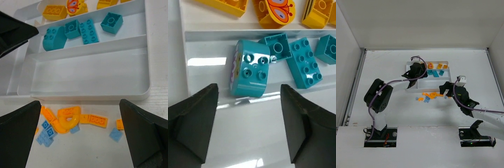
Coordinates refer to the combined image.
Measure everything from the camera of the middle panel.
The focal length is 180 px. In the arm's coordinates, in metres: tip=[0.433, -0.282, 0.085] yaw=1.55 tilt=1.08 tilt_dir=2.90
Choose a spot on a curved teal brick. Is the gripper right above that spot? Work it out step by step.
Curved teal brick: pixel (251, 68)
Spot straight below the gripper: (239, 89)
Gap right in the image ~ 0.010 m
Gap up in the image ~ 0.022 m
Image right, in the arm's axes = (cos(yaw), sin(yaw)) = (cos(1.55), sin(1.55)) = (0.021, 1.000)
Image up, in the arm's axes = (-sin(yaw), cos(yaw)) = (-1.000, 0.021)
Move = gap right * image right + gap up * image up = 0.010 * (0.021, 1.000) + 0.022 * (-1.000, 0.021) = (-0.022, 0.010) m
Target = tip + move = (0.433, -0.282) + (-0.022, 0.010) = (0.411, -0.272) m
Distance to move = sqrt((-0.022)**2 + 0.010**2) = 0.024 m
Lined up (within 0.02 m)? 0.024 >= 0.02, so no
